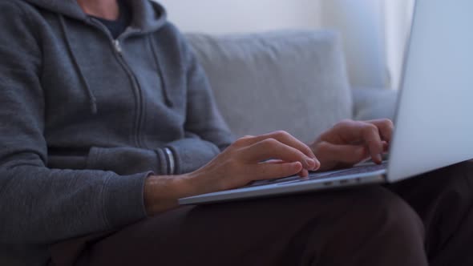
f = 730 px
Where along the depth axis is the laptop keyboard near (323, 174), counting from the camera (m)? 1.30
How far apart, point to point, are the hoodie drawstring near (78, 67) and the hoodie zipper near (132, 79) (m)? 0.13
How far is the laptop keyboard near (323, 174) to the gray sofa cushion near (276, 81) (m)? 0.82
